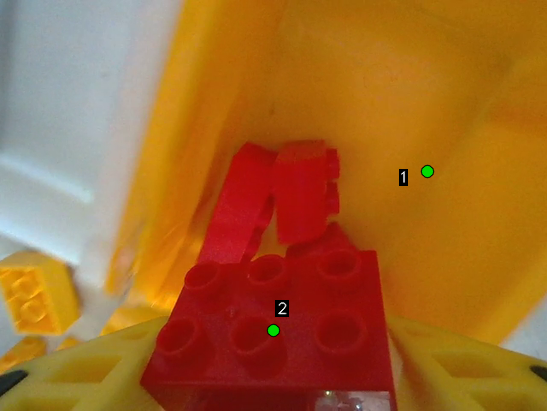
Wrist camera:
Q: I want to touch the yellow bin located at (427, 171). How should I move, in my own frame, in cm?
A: right by 7.2; up by 1.8; forward by 8.1
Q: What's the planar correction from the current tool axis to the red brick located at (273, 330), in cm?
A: left by 0.1; up by 2.2
